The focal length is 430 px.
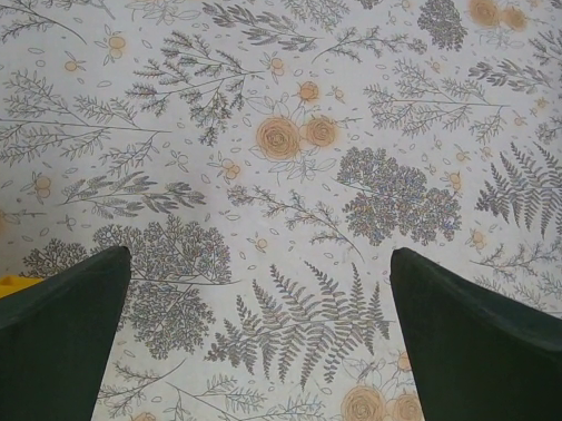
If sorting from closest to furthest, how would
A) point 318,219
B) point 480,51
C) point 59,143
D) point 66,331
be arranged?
point 66,331, point 59,143, point 318,219, point 480,51

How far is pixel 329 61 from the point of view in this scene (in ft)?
1.327

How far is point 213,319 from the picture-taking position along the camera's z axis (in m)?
0.335

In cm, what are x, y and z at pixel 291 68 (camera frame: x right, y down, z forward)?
(0.9, -12.9, 39.2)

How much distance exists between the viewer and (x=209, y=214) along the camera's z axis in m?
0.348

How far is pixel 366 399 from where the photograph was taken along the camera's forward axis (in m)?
0.358

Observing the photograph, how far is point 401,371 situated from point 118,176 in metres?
0.283

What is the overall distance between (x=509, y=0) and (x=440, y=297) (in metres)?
0.503

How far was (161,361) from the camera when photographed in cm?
32.0

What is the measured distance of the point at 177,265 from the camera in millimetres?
335

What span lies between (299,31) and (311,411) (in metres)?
0.331

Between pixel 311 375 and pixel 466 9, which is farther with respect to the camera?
pixel 466 9

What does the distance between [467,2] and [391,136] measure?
7.61 inches

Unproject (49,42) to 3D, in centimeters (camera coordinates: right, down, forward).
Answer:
(-18.6, -13.4, 33.6)

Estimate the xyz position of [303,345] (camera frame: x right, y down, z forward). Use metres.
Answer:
(0.018, 0.109, 0.351)

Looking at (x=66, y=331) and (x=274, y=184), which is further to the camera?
(x=274, y=184)

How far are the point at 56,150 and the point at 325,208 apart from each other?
221 millimetres

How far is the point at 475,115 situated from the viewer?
0.441 m

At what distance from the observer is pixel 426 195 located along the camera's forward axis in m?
0.408

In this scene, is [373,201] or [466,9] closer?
[373,201]

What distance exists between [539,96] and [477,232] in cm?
17.9

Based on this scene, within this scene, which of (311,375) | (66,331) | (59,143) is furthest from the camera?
(311,375)

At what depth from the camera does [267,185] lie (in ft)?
1.201
